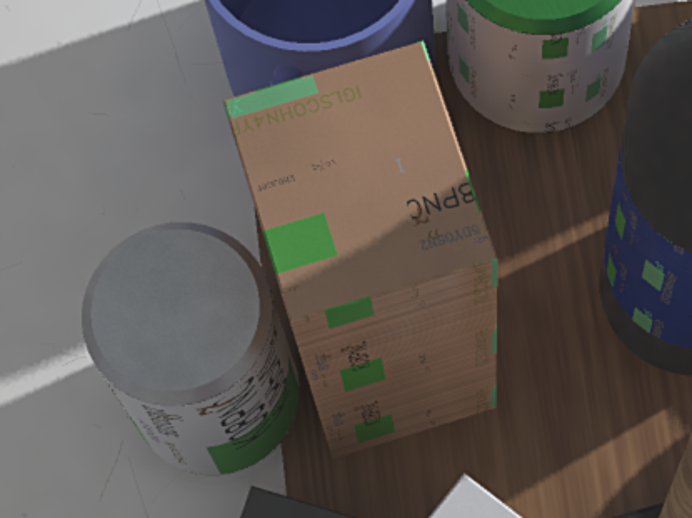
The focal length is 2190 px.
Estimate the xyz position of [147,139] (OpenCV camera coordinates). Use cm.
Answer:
(-8.2, -5.0, 91.2)

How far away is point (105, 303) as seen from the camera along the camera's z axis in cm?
76.1

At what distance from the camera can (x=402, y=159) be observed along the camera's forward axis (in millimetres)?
693

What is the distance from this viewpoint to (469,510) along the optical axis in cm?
76.4

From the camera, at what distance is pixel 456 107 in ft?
2.973

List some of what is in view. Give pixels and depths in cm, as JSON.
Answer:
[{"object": "can", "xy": [192, 347], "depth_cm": 75.4}]

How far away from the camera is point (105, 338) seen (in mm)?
757

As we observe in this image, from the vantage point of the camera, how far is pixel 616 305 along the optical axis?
0.843m

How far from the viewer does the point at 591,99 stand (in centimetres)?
87.6

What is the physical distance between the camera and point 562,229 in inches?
34.93
